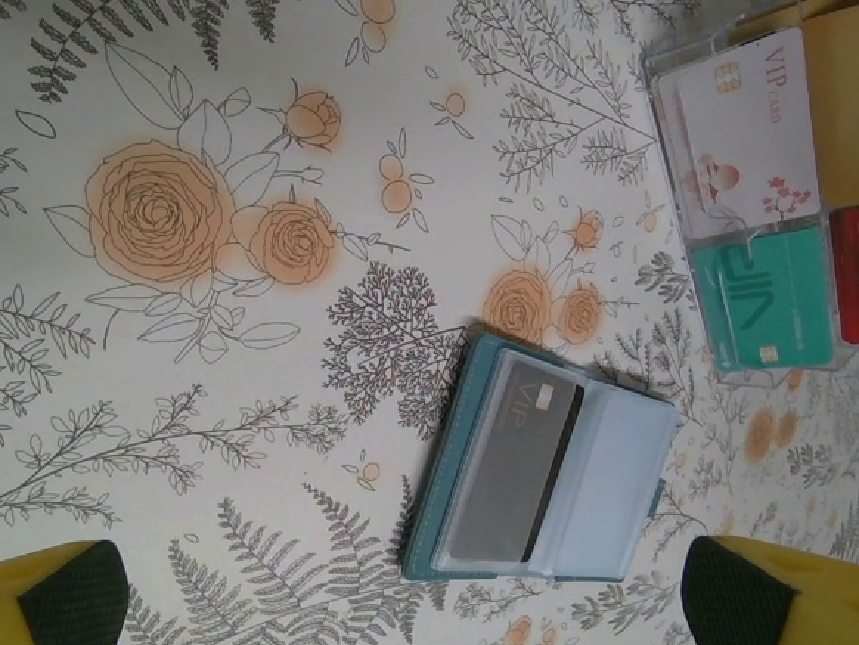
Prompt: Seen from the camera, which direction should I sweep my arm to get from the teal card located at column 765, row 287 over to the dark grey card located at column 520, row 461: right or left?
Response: left

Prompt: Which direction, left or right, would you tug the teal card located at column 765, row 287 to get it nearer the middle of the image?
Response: left

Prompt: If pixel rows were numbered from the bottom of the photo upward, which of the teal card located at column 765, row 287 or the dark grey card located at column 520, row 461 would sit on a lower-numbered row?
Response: the dark grey card

